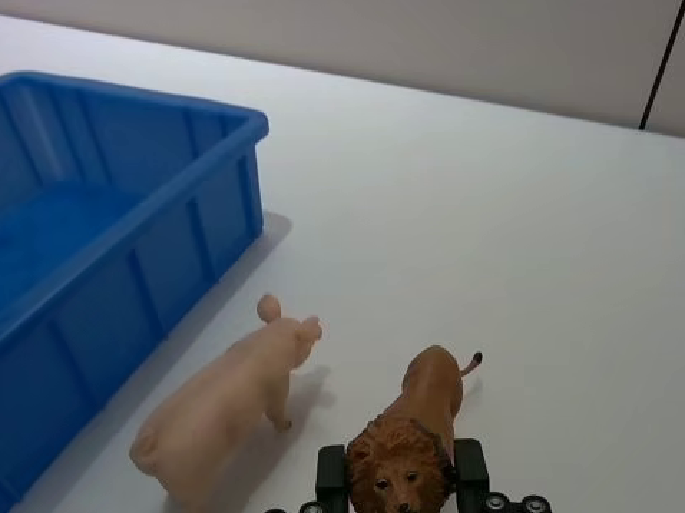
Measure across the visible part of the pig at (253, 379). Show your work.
Real size ≈ 8.3 cm
Edge pixels: (165, 489), (301, 321)
Size in pixels = sqrt((301 - 165)^2 + (489 - 321)^2) = 216 px
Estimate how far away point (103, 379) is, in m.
0.246
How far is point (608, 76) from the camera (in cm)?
46.3
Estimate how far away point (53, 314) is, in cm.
19.9
